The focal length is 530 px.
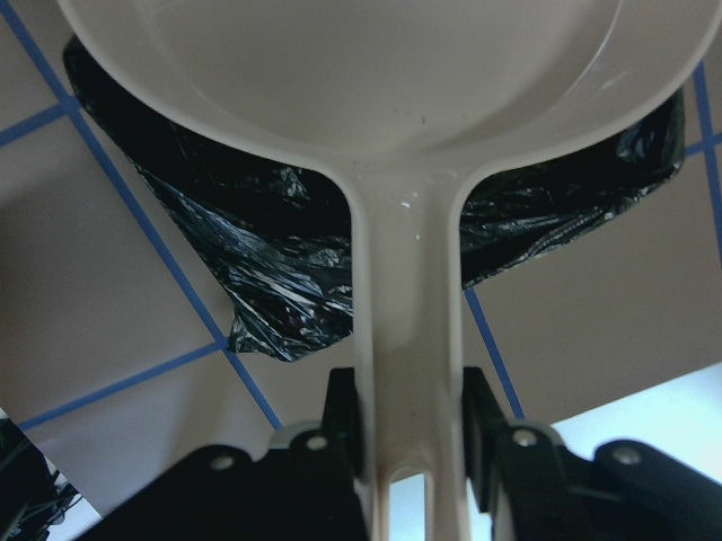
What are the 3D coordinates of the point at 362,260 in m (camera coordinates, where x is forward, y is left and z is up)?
(0.149, 0.002, 0.002)

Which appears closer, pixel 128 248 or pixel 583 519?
pixel 583 519

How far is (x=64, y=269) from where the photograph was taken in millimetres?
460

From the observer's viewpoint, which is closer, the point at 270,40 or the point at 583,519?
the point at 583,519

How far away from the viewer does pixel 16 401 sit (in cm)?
51.3

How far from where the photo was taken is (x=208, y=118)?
16.4cm

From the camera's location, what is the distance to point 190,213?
34.2 cm

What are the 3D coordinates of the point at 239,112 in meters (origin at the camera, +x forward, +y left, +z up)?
(0.207, 0.051, 0.062)

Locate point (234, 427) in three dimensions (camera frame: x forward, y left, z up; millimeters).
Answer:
(540, 139, -162)

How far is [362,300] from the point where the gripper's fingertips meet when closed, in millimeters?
35

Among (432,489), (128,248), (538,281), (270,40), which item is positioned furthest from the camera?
(538,281)

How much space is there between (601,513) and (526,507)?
0.091 ft

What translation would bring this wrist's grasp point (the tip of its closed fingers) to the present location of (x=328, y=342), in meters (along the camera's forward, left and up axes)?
(0.227, 0.042, -0.014)

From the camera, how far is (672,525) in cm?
9.1

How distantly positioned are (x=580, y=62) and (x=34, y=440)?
23.30 inches

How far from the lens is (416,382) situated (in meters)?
0.150

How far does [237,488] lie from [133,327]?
0.432 m

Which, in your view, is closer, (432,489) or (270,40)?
(432,489)

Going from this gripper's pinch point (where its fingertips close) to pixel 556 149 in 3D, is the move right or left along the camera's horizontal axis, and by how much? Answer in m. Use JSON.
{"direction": "right", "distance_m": 0.043}

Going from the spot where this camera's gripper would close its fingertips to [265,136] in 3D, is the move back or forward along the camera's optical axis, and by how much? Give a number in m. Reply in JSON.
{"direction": "forward", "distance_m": 0.027}

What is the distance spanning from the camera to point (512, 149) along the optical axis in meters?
0.168

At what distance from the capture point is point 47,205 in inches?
17.19

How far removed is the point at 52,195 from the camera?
433 millimetres

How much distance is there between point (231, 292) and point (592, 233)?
0.320 meters

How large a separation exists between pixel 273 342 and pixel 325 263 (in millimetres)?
75

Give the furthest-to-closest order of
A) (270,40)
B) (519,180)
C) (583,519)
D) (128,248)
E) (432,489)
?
(128,248) > (519,180) > (270,40) > (432,489) > (583,519)

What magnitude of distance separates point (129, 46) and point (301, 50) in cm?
6.5
